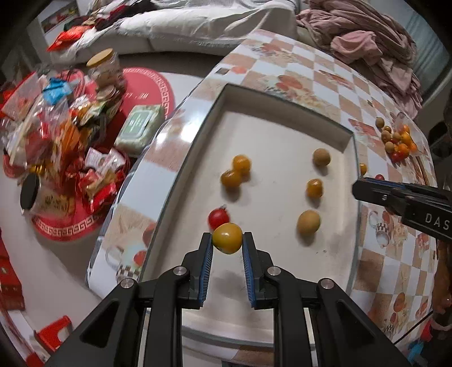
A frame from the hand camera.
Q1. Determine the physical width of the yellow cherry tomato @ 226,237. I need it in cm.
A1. 1.9

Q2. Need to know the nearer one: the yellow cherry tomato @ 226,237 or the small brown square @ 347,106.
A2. yellow cherry tomato

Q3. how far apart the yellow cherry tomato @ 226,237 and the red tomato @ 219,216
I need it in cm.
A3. 5.6

